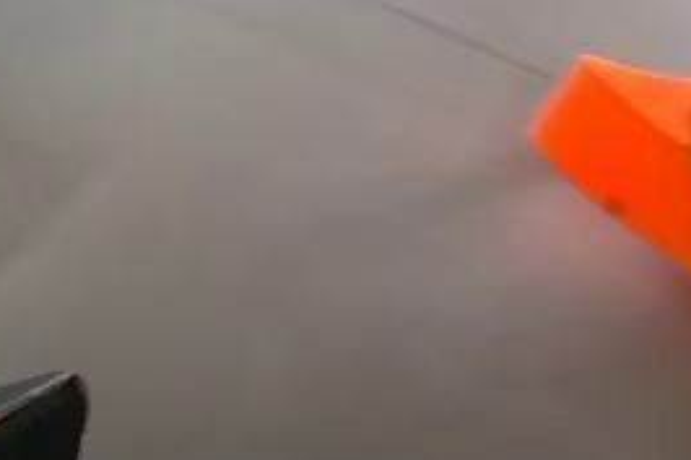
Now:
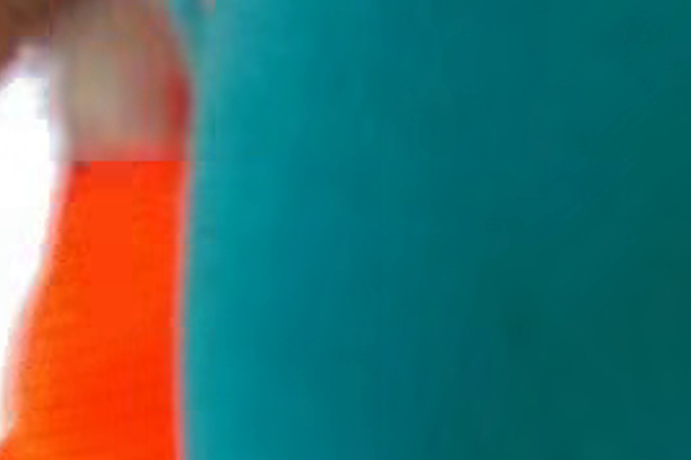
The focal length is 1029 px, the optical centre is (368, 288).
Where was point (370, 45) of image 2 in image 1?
out of view
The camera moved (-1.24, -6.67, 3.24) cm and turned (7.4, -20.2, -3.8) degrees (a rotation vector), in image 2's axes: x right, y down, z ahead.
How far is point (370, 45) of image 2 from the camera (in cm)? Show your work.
Same point in image 1: out of view, so can't triangulate
Depth ≈ 5.9 cm
